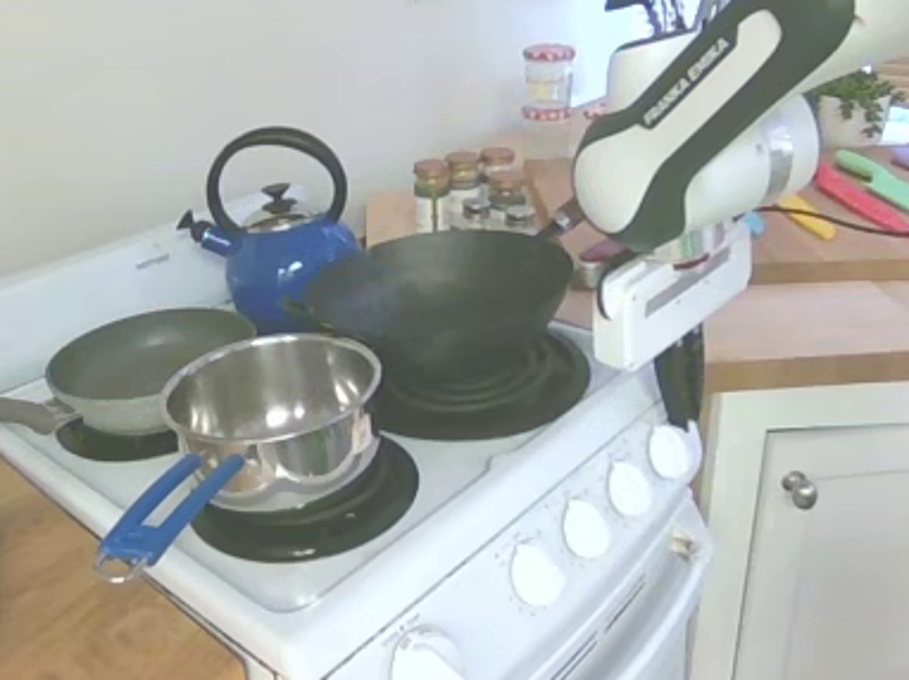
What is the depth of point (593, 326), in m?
0.762
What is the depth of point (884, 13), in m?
0.472
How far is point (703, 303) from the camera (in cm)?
80.8
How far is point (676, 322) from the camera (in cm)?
78.5
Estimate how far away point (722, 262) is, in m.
0.823
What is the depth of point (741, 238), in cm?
83.1
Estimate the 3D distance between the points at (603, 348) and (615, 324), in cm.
2.6
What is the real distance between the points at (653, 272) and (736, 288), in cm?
13.6
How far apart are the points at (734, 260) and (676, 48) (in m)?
0.228
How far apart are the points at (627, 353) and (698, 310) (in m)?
0.103
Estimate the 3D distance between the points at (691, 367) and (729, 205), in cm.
23.1
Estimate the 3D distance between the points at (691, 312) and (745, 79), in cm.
31.6
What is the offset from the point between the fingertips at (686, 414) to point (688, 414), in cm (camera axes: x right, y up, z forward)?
-0.3, 0.3, -1.5
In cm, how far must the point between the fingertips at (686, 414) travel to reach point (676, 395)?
3.0
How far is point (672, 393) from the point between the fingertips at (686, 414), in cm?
3.2
